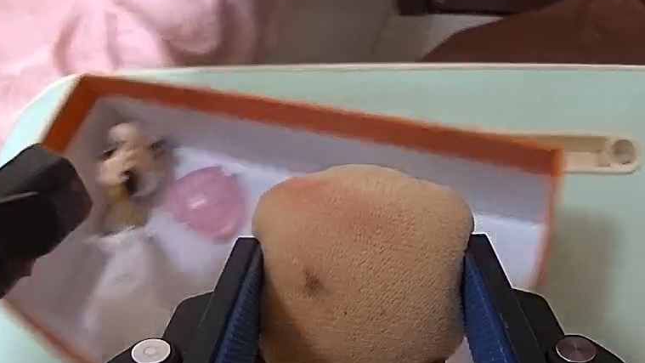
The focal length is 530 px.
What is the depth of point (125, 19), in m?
0.545
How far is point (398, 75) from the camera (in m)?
0.281
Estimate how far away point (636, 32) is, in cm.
64.2
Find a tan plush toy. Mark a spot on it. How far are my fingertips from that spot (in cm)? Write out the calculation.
Where the fingertips would meet: at (363, 260), depth ~ 12.9 cm
Tan plush toy: at (362, 249), depth ~ 10.4 cm
Ahead = object depth - fingertip depth = 10.4 - 12.9 = -2.5 cm
Right of the fingertips ~ 0.0 cm
Down from the fingertips ~ -0.9 cm
Total distance = sqrt(ahead**2 + right**2 + down**2) = sqrt((-2.5)**2 + 0.0**2 + (-0.9)**2) = 2.7 cm
